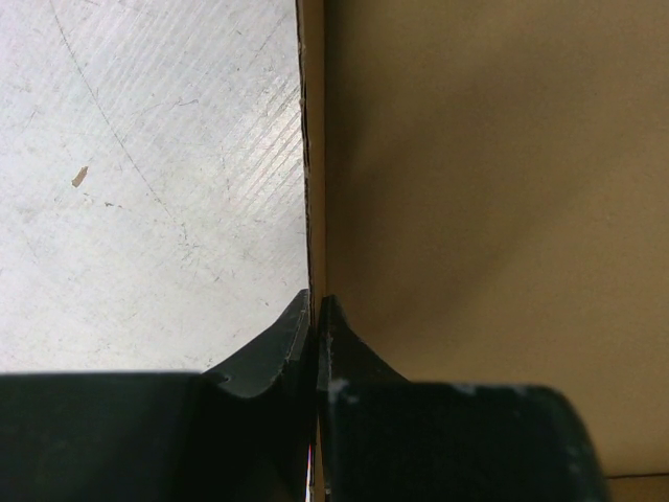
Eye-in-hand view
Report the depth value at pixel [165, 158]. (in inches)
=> 7.0in
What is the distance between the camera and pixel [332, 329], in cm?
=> 10.5cm
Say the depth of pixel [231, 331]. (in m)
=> 0.206m
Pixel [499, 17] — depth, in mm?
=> 140mm
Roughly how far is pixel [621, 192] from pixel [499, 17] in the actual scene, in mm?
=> 81mm
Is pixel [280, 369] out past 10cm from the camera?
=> Nope
